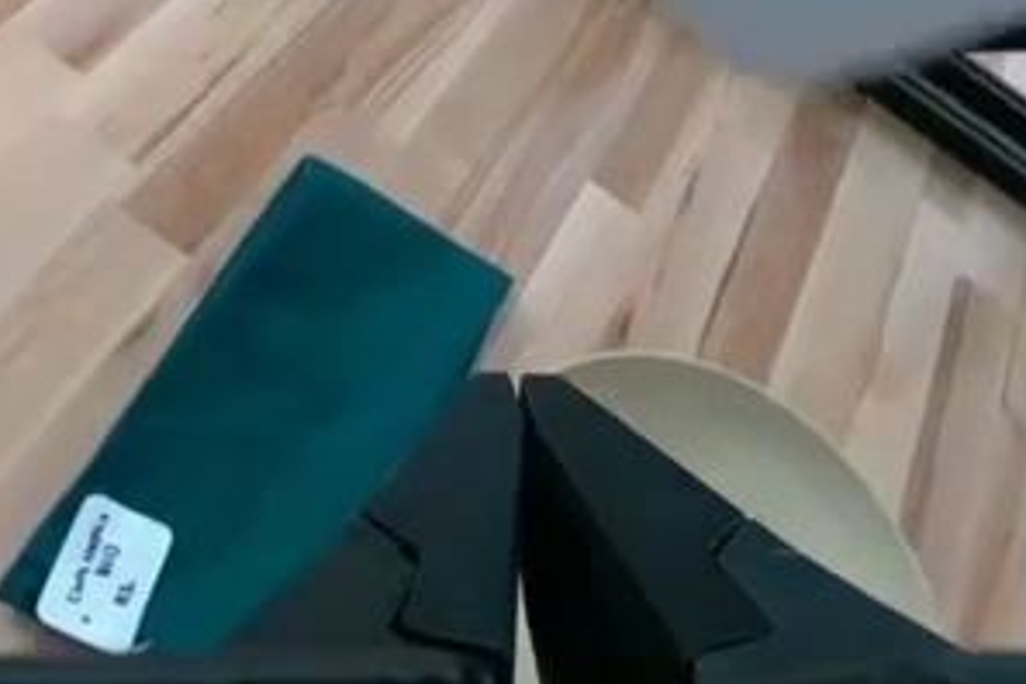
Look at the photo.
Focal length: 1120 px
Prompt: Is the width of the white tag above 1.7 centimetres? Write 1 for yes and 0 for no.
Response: 1

